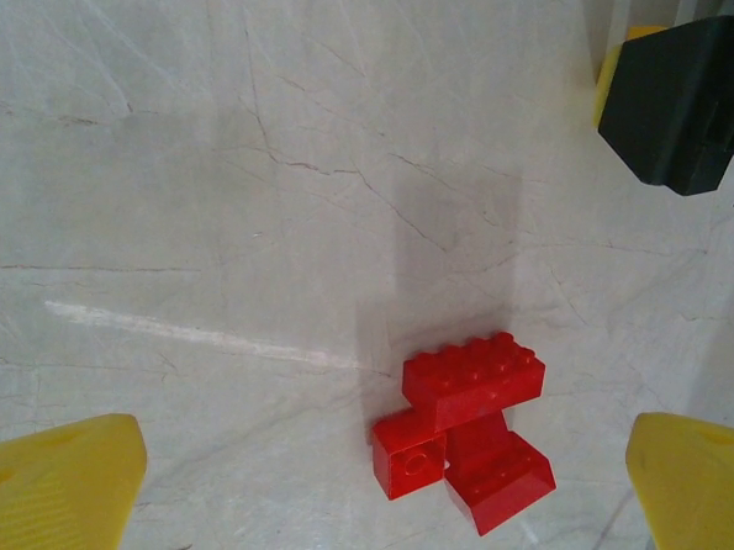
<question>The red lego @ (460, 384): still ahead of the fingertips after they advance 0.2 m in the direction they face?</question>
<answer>no</answer>
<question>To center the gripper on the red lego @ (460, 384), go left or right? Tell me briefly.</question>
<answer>Right, no doubt.</answer>
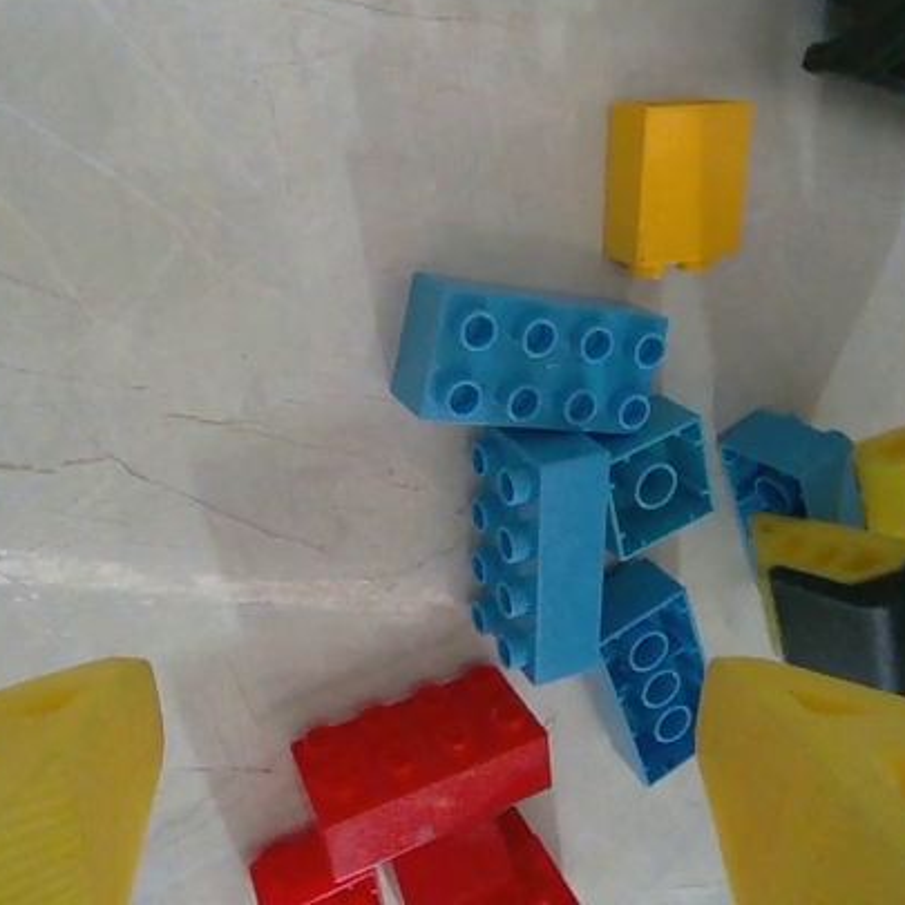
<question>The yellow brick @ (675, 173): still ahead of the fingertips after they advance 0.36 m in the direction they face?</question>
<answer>no</answer>
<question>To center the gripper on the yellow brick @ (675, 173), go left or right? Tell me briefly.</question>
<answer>Right, no doubt.</answer>
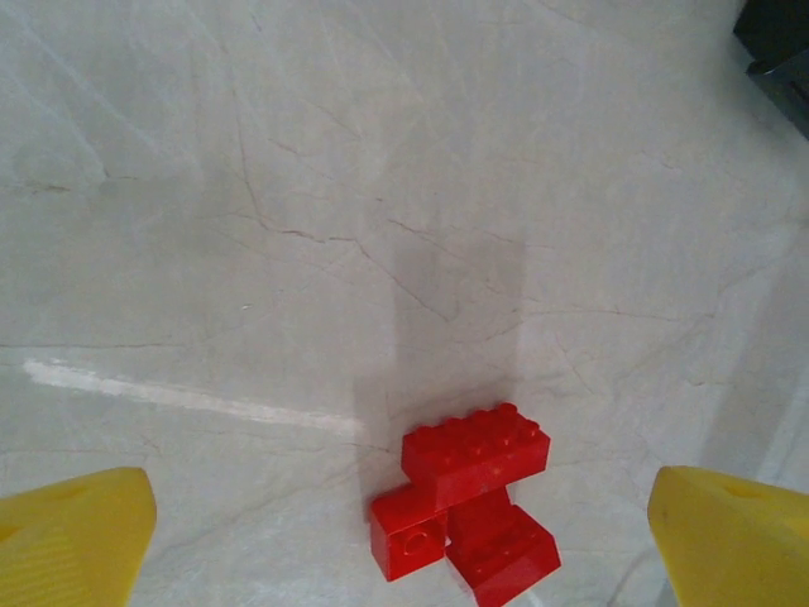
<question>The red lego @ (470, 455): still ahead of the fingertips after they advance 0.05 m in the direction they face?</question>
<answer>yes</answer>
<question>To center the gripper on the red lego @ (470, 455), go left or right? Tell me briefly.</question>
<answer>Right, no doubt.</answer>
